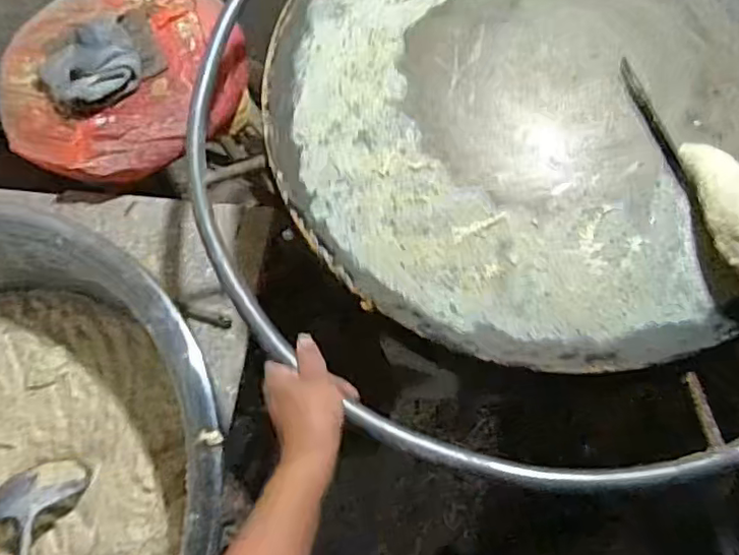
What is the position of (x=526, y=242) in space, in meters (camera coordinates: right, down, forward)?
(0.154, -0.035, 0.539)

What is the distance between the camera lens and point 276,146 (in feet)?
2.013

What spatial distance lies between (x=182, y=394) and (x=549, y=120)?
44.6 centimetres

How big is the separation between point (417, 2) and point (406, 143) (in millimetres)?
188

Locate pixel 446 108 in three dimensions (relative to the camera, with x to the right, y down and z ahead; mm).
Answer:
(85, -183, 595)

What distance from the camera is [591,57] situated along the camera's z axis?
0.587 m

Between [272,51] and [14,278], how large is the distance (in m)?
0.391

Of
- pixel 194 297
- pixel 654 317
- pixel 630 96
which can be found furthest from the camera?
pixel 194 297

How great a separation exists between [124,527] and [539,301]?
0.488 metres

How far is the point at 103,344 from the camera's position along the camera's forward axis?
0.753 meters

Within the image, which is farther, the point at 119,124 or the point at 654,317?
the point at 119,124

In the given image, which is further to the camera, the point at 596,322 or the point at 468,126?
the point at 468,126

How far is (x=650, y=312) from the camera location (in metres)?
0.504

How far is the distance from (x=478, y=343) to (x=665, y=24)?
0.429m

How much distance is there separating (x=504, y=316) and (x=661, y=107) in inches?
11.32

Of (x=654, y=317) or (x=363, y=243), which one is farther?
(x=363, y=243)

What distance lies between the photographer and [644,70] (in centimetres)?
56.8

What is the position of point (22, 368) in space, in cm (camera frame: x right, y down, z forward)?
(-37.5, 9.3, 75.2)

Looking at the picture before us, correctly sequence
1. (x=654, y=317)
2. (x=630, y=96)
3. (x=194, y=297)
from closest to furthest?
(x=654, y=317), (x=630, y=96), (x=194, y=297)

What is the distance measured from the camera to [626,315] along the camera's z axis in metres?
0.506

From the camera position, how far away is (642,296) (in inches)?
20.03

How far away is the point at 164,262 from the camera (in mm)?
823

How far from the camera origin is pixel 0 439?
0.738 meters
